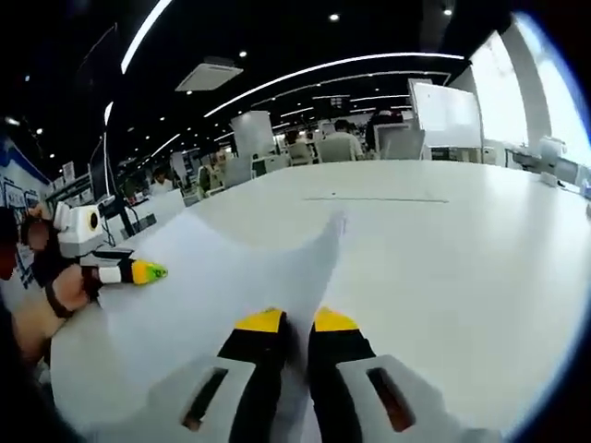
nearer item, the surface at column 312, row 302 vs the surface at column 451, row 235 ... The surface at column 312, row 302.
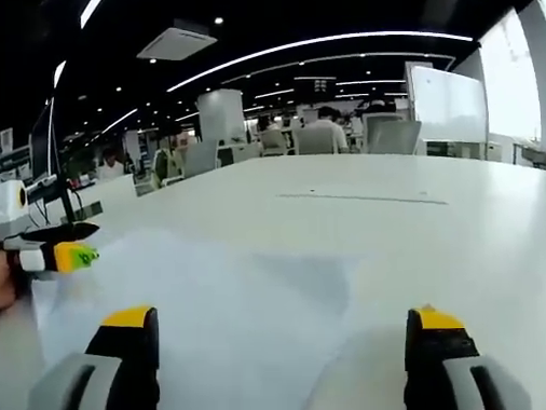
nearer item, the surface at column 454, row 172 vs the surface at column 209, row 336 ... The surface at column 209, row 336.
